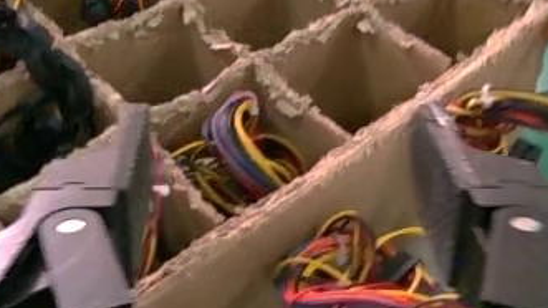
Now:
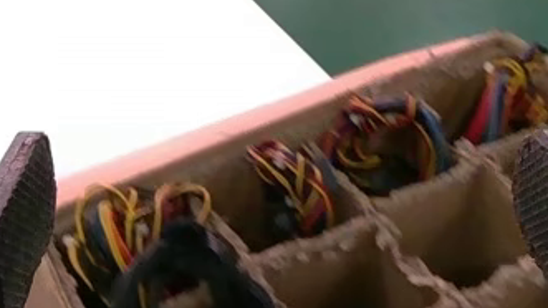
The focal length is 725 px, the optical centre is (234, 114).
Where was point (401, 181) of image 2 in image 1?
out of view
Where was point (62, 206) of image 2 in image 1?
out of view
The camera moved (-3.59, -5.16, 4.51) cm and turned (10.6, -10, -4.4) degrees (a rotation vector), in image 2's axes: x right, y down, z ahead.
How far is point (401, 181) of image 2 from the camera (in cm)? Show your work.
Match in image 1: out of view, so can't triangulate
Estimated depth ≈ 53.3 cm
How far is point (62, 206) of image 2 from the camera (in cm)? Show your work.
Match in image 1: out of view, so can't triangulate
Estimated depth ≈ 43.6 cm
